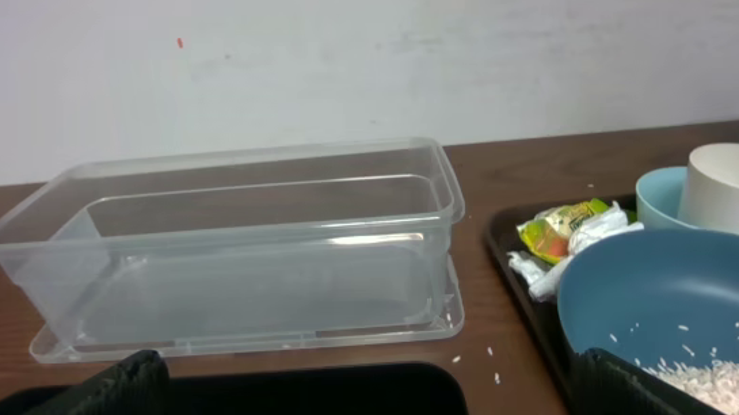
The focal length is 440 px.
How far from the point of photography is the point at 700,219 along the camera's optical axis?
0.327 m

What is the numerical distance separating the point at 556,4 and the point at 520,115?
0.462ft

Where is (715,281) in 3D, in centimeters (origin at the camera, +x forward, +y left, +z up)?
(31.3, -24.9, -5.3)

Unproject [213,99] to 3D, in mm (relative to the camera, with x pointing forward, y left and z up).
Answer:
(571, 202, 139)

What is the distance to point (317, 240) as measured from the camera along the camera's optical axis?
0.277m

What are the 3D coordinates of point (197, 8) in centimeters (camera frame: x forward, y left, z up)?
(51.9, 20.2, 23.3)

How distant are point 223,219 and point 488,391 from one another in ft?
0.861

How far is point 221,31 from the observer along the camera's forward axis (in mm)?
532

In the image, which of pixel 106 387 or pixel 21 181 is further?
pixel 21 181

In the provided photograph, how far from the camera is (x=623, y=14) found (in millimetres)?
551

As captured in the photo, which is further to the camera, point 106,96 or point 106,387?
point 106,96

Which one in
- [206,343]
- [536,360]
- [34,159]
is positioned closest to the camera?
[536,360]

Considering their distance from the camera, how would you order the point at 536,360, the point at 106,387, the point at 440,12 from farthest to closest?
the point at 440,12 → the point at 536,360 → the point at 106,387

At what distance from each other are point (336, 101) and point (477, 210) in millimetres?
242

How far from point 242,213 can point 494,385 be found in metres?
0.251

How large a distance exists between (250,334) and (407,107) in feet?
1.240

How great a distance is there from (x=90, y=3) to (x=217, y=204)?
322 mm

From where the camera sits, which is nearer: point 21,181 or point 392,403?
point 392,403

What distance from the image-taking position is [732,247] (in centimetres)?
30.8

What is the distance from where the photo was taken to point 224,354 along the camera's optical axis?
316mm

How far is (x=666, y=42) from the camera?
0.572 m

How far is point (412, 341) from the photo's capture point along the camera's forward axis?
1.034ft

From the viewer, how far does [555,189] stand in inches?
19.40
